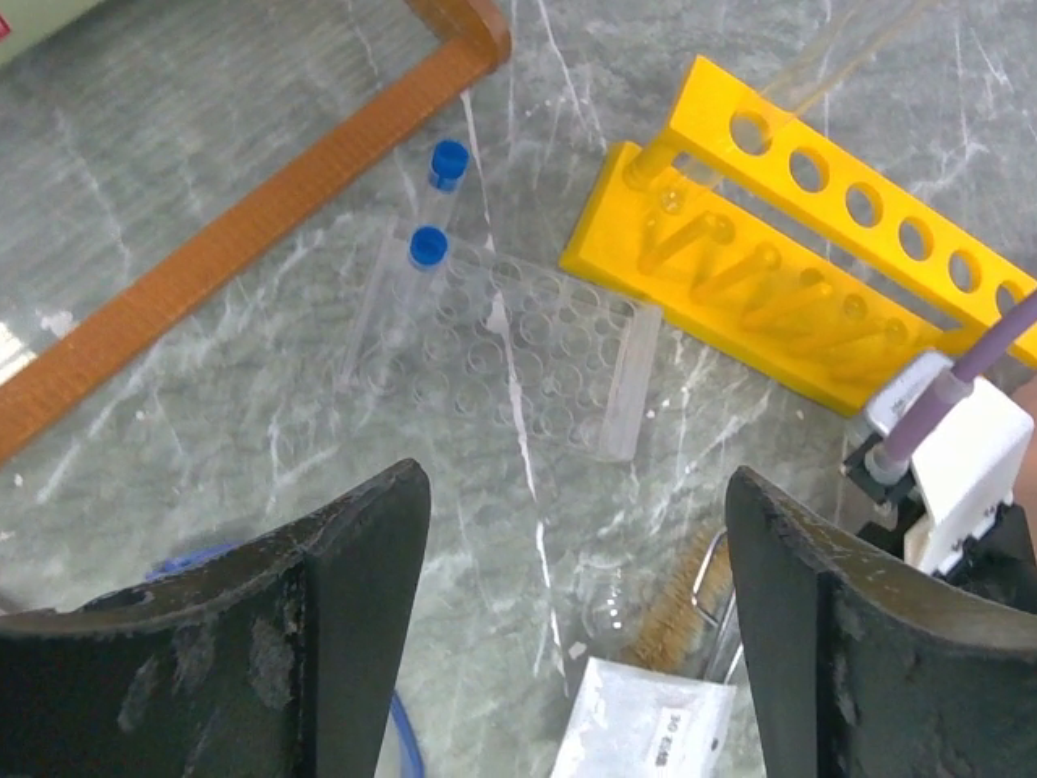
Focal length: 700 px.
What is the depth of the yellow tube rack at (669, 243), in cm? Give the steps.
True span: about 11.3 cm
Edges: (733, 355), (859, 163)
Apparent span = sqrt((859 - 733)^2 + (355 - 163)^2) = 230 px
Distance from the camera = focal length * true span / apparent span = 700 * 11.3 / 230 = 34.4 cm
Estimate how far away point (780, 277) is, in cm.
38.9
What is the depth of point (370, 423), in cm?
31.4
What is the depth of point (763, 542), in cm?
11.3
